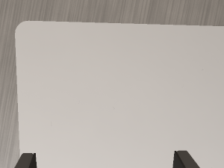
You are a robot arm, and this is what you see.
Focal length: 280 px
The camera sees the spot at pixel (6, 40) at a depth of 23.2 centimeters.
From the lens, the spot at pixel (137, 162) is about 26.9 centimeters away.
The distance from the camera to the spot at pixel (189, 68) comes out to 27.9 centimeters.
